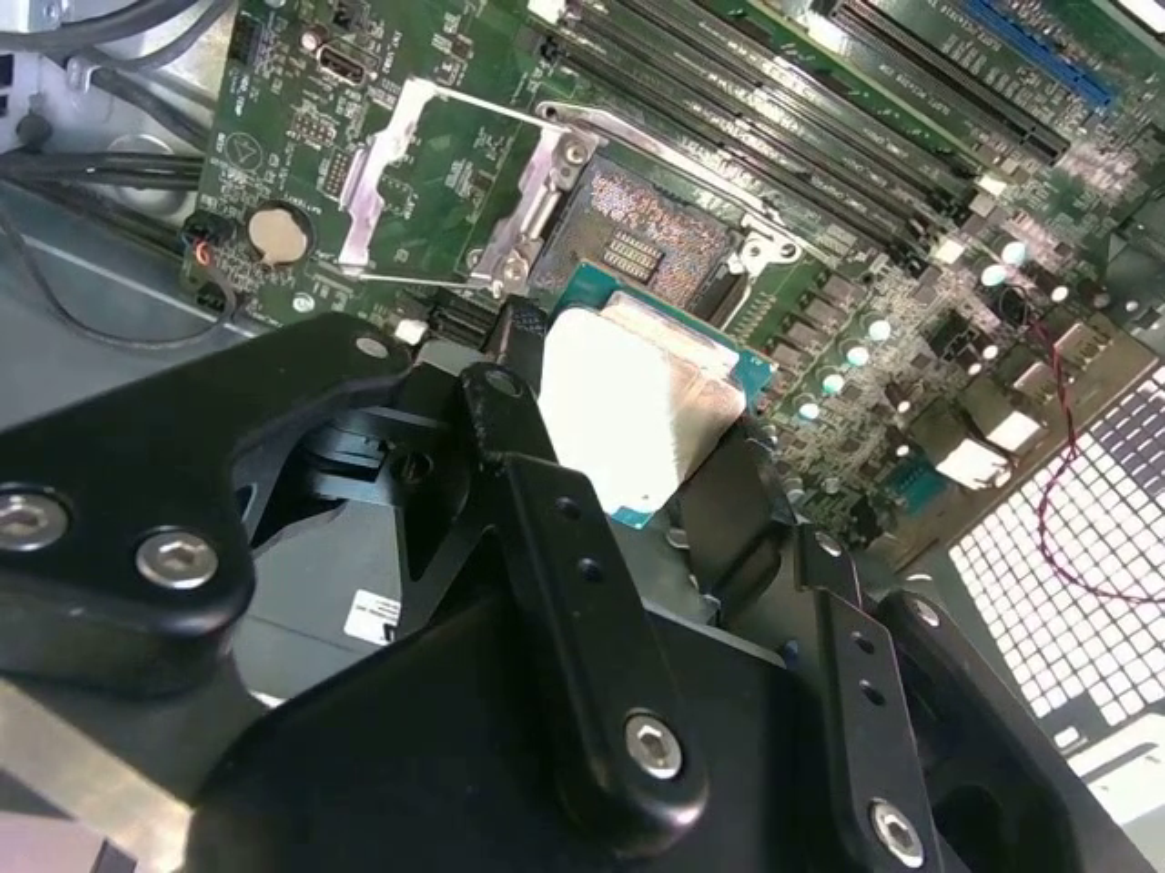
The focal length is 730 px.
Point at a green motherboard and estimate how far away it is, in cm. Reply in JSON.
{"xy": [876, 182], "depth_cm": 23.8}
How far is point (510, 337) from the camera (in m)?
0.128
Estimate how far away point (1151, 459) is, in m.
0.226
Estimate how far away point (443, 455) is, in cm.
10.7
